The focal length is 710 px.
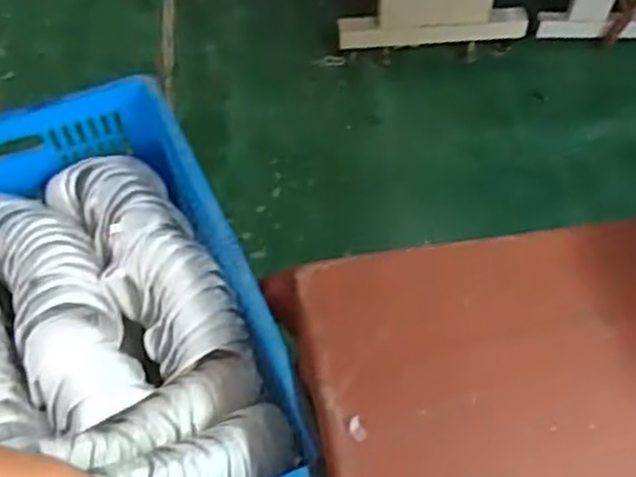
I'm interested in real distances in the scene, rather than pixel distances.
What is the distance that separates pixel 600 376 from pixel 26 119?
0.858 meters

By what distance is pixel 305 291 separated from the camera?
840 mm

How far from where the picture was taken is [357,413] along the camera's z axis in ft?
2.500

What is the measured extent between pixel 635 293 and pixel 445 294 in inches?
9.25

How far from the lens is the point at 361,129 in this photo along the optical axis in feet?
6.442

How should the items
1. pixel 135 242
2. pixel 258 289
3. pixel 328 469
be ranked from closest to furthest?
pixel 328 469, pixel 258 289, pixel 135 242

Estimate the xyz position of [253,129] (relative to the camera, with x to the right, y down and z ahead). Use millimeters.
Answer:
(-175, -297, 1999)

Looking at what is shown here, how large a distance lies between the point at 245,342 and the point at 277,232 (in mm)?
783

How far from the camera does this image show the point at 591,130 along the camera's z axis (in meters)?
1.899

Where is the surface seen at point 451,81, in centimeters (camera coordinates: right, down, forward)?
(37.9, -43.7, 200.5)

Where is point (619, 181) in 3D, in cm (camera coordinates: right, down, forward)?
(80.9, -14.8, 186.4)

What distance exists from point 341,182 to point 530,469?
46.35 inches

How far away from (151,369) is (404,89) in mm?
1265

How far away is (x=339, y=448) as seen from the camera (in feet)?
2.433

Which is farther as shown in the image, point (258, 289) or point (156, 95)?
point (156, 95)

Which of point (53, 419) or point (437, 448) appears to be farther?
point (53, 419)

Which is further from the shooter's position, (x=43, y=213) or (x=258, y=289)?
(x=43, y=213)

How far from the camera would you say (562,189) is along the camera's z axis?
6.122ft

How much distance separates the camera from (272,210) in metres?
1.803

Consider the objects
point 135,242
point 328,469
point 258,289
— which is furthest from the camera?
point 135,242

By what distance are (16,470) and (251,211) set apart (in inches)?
49.55

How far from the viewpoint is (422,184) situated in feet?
6.090

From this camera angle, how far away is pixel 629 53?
2088 mm
